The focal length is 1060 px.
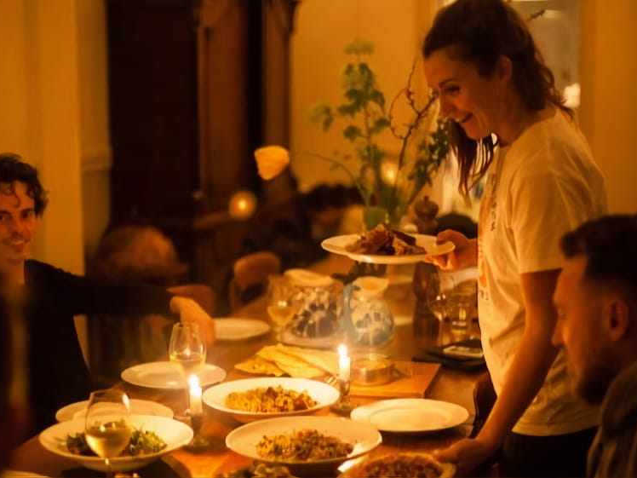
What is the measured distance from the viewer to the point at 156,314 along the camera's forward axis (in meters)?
2.94

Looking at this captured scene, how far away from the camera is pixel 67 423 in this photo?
2026mm

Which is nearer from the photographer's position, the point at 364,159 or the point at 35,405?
the point at 35,405

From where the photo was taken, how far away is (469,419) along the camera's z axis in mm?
2186

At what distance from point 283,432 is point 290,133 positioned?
4.39 metres

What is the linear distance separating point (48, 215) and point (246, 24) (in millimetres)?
1821

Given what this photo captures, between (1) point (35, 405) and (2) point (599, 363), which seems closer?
(2) point (599, 363)

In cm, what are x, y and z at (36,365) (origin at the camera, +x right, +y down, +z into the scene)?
(-72, 32, 268)

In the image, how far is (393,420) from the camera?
2.13 m

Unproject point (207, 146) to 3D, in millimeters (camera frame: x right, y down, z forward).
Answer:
(-487, -403, 4634)

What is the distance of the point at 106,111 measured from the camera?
4.74m

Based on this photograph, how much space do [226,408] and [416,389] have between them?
1.46 feet

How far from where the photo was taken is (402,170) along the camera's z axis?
328 centimetres

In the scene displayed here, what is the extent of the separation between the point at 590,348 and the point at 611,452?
0.16 m

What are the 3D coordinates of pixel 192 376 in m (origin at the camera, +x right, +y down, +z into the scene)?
(-0.25, 0.27, 2.09)

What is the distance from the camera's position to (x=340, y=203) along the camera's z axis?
16.7ft

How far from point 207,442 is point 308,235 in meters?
3.07

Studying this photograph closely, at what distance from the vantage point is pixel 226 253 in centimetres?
485

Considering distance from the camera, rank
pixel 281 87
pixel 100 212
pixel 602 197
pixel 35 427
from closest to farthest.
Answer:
pixel 602 197 < pixel 35 427 < pixel 100 212 < pixel 281 87

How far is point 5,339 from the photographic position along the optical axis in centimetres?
91

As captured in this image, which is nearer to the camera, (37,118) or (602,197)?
(602,197)

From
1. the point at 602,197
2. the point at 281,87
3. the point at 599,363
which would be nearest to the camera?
the point at 599,363

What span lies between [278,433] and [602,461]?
25.1 inches
